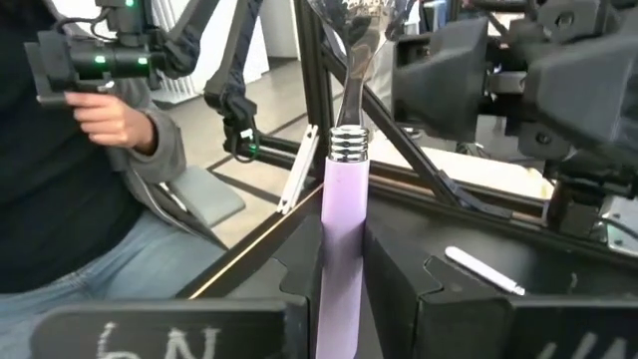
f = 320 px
What distance is the spot at (490,54) from the camera at?
(a) 13 in
(b) 7 in
(c) 24 in
(d) 44 in
(b)
What's the camera depth reading for the spot at (364,251)?
(a) 4 in
(b) 7 in
(a)
How far is the spot at (364,251) located from the spot at (333,65)?
(a) 9 in
(b) 17 in
(b)
Kindly provide the distance between the spot at (64,281) and the spot at (490,54).
(a) 49 in
(b) 26 in
(b)
How far from the spot at (43,124) is the spot at (306,136)?
(a) 15 in
(b) 9 in
(a)
What depth would a depth sensor at the camera report for the spot at (64,281)?
(a) 10 in
(b) 21 in
(b)
From the camera, how far is the spot at (255,231)?
(a) 20 in
(b) 30 in
(a)
what is distance of the spot at (333,65) to the camera
(a) 19 in
(b) 29 in
(a)
